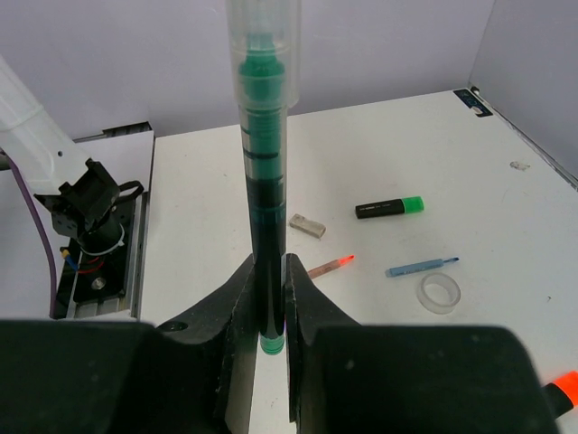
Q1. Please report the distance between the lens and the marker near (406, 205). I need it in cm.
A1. roughly 55.3 cm

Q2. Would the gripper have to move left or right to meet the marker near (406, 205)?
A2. right

